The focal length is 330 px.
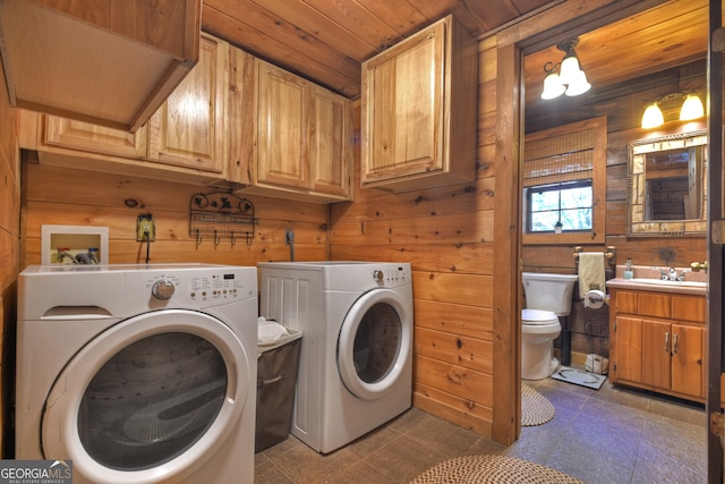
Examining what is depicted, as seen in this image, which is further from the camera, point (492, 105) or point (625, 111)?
point (625, 111)

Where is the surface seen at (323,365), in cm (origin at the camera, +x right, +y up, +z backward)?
(-18, -58, -157)

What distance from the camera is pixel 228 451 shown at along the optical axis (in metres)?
1.21

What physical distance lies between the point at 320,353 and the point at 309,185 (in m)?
1.07

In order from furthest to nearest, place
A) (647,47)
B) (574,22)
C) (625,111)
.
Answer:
(625,111)
(647,47)
(574,22)

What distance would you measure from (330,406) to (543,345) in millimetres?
1759

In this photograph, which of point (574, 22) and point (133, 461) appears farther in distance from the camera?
point (574, 22)

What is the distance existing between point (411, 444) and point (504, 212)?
4.10 ft

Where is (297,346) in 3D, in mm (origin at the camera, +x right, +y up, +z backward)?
(-329, -526, -1678)

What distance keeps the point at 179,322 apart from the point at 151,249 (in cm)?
97

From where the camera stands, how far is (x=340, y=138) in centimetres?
235

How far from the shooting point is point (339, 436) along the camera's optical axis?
1.61 meters

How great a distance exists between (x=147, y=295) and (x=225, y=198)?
118 centimetres

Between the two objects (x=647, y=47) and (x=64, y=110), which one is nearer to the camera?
(x=64, y=110)

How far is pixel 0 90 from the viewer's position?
0.74 metres

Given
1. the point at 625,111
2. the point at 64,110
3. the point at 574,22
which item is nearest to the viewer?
the point at 64,110

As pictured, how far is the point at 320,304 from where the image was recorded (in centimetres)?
158

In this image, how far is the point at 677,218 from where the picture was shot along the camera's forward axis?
7.73 feet

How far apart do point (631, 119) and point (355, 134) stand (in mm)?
2127

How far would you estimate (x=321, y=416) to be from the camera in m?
1.58

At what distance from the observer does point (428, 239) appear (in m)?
2.02

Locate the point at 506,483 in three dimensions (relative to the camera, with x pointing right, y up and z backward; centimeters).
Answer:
(59, -99, -136)

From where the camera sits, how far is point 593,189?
2703 millimetres
